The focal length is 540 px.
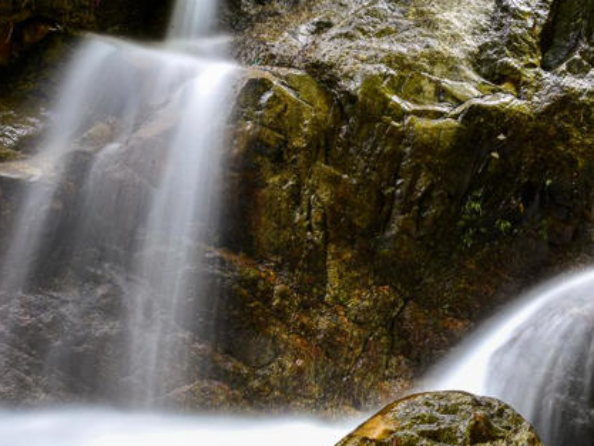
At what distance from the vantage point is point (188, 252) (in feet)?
17.2

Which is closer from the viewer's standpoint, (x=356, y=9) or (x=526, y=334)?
(x=526, y=334)

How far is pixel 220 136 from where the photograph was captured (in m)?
5.24

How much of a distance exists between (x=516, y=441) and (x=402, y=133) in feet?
10.4

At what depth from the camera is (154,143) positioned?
546 centimetres

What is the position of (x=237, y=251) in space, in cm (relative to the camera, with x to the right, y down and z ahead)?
(-54, 27, 519)

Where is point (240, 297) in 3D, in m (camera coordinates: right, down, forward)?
(-0.51, 0.70, 5.14)

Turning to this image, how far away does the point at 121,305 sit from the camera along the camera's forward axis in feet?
17.6

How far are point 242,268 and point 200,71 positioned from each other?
7.22 ft

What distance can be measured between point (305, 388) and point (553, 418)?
2222 mm

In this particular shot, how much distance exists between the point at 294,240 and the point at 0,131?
306 cm

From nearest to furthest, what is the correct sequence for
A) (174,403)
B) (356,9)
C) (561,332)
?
1. (561,332)
2. (174,403)
3. (356,9)

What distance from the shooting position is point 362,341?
5.18m

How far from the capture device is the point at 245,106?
520cm

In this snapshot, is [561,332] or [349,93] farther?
[349,93]

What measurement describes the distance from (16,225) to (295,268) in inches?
100

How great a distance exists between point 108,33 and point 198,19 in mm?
1092

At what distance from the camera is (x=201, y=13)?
7238 millimetres

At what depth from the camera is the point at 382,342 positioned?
17.1 ft

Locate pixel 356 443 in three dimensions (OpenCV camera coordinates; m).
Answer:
(0.30, 1.10, 2.63)

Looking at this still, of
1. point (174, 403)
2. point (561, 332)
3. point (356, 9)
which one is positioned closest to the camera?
point (561, 332)

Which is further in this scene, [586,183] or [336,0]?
[336,0]

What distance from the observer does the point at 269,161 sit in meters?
5.14
